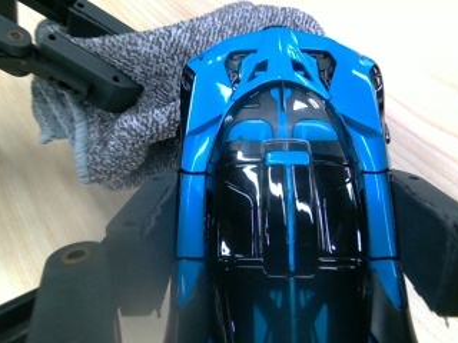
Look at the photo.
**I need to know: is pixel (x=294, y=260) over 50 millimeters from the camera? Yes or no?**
Yes

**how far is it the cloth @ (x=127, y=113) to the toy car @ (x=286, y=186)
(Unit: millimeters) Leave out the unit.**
89

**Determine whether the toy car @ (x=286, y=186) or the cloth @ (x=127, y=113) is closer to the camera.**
toy car

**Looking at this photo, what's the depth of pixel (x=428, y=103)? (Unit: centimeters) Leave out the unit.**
19

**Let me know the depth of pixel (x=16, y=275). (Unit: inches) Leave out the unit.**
7

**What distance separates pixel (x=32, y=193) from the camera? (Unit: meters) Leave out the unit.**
0.20

